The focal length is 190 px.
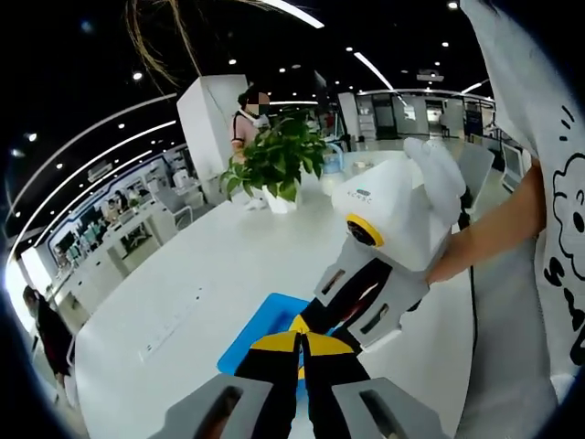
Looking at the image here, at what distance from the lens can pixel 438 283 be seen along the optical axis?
31.3cm

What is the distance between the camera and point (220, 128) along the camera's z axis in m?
2.454

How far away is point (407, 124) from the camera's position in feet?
13.618

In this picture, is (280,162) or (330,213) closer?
(280,162)

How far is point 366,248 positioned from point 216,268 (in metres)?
0.508

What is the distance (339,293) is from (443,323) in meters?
0.251

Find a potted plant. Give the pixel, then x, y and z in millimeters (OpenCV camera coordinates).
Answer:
(279, 155), at (-72, -251, 561)

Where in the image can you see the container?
[261, 334]

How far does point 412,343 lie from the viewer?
0.783 feet

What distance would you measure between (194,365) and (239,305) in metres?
0.178

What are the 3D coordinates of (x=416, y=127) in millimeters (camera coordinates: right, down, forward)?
(3191, -3053, 4071)

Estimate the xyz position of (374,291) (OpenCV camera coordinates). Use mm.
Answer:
(56, 43, 140)

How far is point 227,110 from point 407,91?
4.677m

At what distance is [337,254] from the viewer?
1.551 ft

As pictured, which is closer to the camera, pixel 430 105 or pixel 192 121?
pixel 192 121

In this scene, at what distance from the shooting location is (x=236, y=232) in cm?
70.5

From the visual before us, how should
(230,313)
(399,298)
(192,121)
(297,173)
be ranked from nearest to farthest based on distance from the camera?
(399,298), (230,313), (297,173), (192,121)

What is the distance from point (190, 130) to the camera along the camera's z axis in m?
2.520

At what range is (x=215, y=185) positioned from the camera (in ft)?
8.622
